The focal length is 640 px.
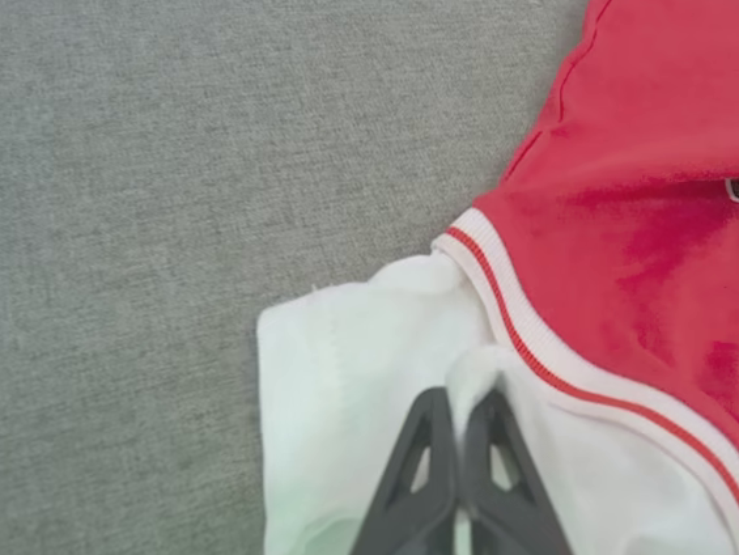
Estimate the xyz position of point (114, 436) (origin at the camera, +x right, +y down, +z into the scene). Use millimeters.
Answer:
(-54, 34, 145)

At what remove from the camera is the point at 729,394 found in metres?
0.138

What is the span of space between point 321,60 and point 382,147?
1.51 inches

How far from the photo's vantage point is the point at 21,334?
0.507 feet

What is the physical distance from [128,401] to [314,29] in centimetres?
12.8

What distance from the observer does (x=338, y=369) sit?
0.137 m

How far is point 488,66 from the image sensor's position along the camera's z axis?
0.207 m

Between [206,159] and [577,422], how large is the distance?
0.390 feet

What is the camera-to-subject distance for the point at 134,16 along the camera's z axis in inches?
8.30

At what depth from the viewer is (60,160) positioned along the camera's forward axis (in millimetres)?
180

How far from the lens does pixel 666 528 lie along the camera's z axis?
0.375 feet

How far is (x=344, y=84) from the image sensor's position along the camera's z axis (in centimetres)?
19.9

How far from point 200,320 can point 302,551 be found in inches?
2.31

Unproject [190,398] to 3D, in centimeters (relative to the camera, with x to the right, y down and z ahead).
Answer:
(-3.9, 2.7, 14.9)

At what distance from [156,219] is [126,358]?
38 mm

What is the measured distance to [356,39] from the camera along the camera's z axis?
20.9 centimetres

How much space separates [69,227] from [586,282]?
0.418 feet

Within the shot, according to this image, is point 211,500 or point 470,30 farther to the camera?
point 470,30

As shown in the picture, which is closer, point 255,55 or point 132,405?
point 132,405

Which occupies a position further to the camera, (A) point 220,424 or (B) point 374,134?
(B) point 374,134

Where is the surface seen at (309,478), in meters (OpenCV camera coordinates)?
(-0.012, 0.041, 0.132)
